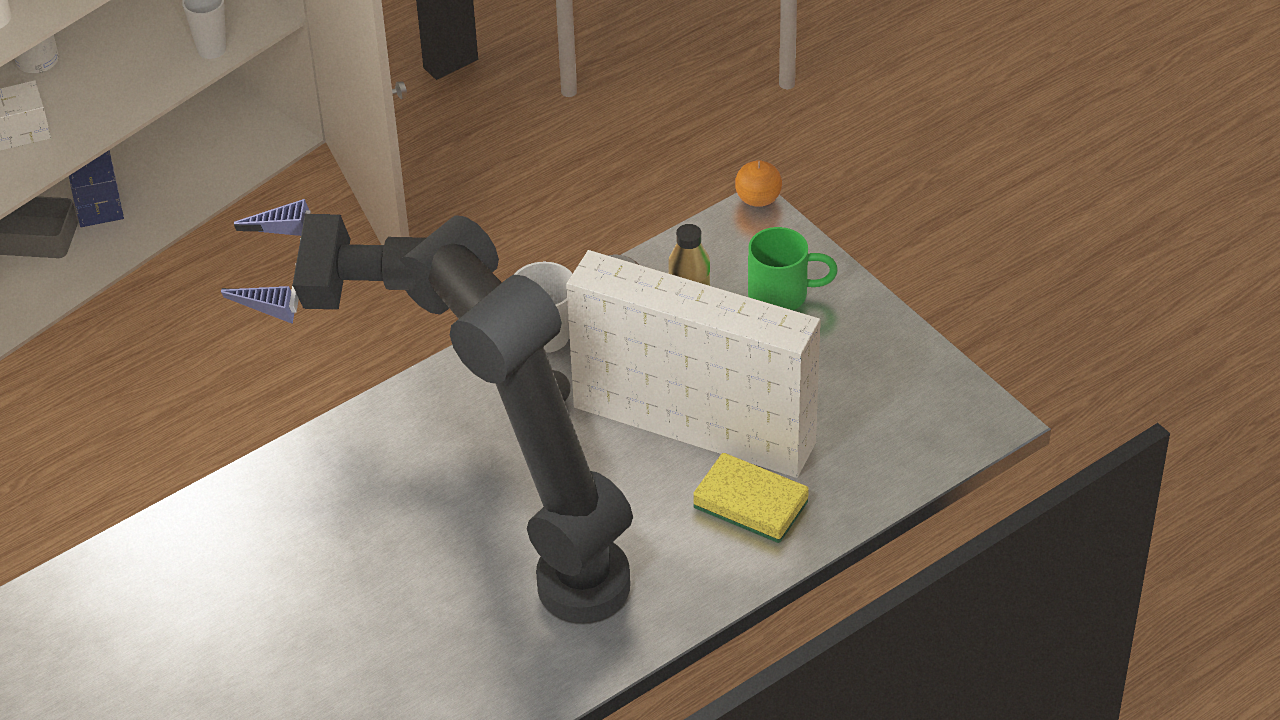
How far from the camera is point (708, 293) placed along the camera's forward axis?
119.95 inches

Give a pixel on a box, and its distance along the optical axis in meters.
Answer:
(694, 362), 3.065 meters

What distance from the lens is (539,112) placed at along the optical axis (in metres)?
4.665

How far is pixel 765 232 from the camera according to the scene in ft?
10.853

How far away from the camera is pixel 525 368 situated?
2800 mm

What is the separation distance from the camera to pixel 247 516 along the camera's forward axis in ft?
10.209

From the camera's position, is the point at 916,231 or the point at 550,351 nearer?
the point at 550,351

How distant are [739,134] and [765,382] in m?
1.630

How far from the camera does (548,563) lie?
2.955 meters

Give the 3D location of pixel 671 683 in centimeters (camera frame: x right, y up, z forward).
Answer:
(4.5, -45.8, 382.3)

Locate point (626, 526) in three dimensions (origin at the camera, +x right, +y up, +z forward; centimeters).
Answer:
(-1.5, -18.2, 295.3)

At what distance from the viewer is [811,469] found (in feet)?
10.306

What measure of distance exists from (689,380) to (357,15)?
3.950 ft

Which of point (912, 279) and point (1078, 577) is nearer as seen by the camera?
point (1078, 577)

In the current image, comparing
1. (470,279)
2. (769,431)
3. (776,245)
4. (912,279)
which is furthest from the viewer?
(912,279)

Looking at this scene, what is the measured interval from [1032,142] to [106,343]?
1.581m

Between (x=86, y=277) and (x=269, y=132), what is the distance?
0.437 meters

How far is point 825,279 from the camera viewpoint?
3.314 m
